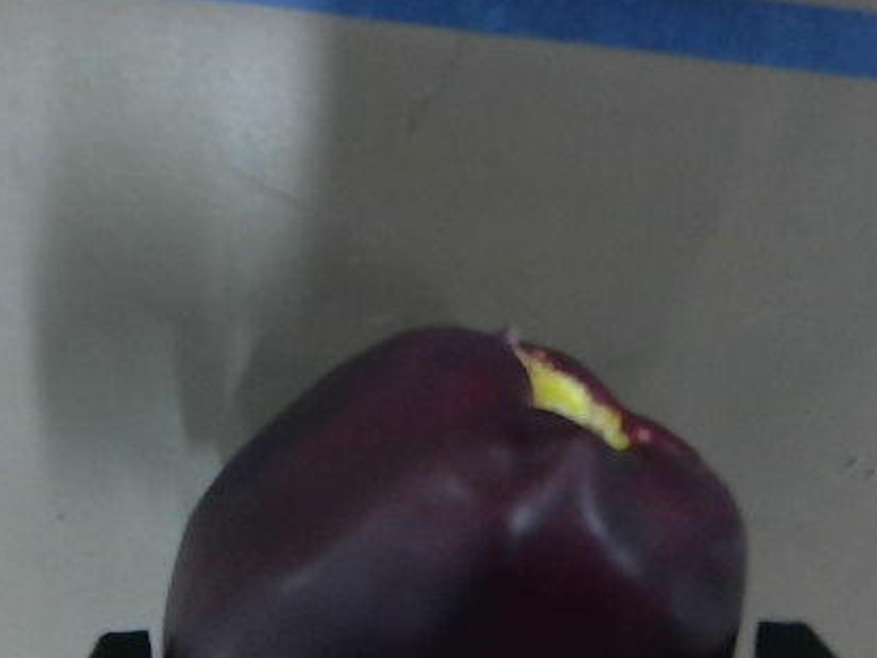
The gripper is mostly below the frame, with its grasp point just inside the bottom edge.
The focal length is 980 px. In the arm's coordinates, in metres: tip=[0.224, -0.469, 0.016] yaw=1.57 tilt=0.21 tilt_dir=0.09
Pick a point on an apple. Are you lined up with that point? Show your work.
Apple: at (457, 582)
Going straight down, the gripper lands at: (435, 559)
Offset right in the picture ≈ -0.001 m
Offset up in the picture ≈ 0.031 m (as if seen from straight overhead; perspective puts the point's pixel below the landing spot)
Picture right, in the arm's axes = (cos(yaw), sin(yaw)) = (cos(1.57), sin(1.57)) = (0.001, 1.000)
Picture up, in the arm's axes = (-sin(yaw), cos(yaw)) = (-1.000, 0.001)
Move = offset right × picture right + offset up × picture up = -0.001 × (0.001, 1.000) + 0.031 × (-1.000, 0.001) = (-0.031, -0.001) m
Goal = tip + move = (0.224, -0.469) + (-0.031, -0.001) = (0.193, -0.470) m
Distance to move = √((-0.031)² + (-0.001)²) = 0.031 m
Lined up (within 0.02 m)? 0.031 ≥ 0.02, so no
